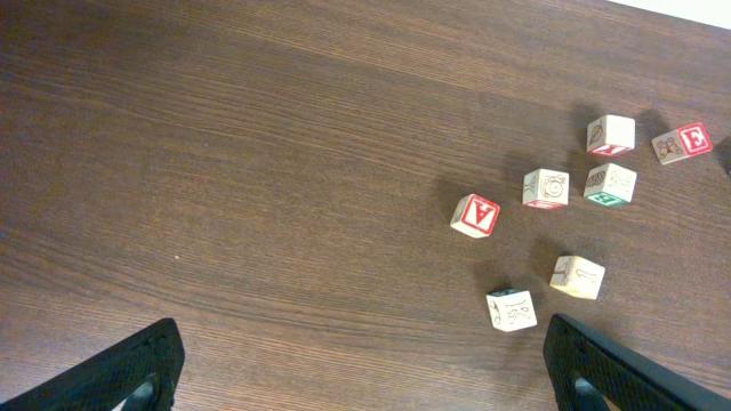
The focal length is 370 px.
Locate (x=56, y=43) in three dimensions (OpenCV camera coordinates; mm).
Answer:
(-302, -159, 358)

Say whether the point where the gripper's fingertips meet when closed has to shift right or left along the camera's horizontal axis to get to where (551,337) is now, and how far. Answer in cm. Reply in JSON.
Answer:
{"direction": "right", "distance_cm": 4.8}

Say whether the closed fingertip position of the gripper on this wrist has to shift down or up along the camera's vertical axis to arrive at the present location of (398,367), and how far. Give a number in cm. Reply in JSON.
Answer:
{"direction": "down", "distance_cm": 11.2}

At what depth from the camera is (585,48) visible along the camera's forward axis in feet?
1.357

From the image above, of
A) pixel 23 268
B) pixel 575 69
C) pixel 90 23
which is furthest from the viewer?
pixel 575 69

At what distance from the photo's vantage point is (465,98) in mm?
389

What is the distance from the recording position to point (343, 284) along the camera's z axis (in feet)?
1.128

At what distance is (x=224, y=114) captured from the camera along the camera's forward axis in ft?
1.185

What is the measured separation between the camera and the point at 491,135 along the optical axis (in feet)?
1.261

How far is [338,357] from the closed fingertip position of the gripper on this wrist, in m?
0.259

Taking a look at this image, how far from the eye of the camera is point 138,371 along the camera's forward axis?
77 millimetres

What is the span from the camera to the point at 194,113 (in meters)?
0.359

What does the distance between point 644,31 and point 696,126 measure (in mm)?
133

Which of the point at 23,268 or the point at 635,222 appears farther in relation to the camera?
the point at 635,222

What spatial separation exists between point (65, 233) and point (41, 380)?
123mm

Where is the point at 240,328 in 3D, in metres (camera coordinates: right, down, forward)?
(-0.112, 0.108, 0.328)

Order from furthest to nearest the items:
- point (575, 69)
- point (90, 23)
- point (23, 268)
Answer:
point (575, 69) > point (90, 23) > point (23, 268)

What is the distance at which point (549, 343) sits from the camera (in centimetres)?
9.4

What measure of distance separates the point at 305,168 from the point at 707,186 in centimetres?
43.1

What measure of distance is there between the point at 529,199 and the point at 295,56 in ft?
0.903

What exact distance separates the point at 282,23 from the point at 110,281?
0.298 m

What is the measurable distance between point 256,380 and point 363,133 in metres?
0.249

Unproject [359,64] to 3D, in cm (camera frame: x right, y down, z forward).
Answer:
(-0.8, -14.8, 38.4)

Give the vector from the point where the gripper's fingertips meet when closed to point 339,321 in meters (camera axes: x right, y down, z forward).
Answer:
(-0.023, 0.071, 0.242)

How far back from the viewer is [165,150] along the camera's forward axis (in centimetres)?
35.0

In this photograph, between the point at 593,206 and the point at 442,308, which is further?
the point at 593,206
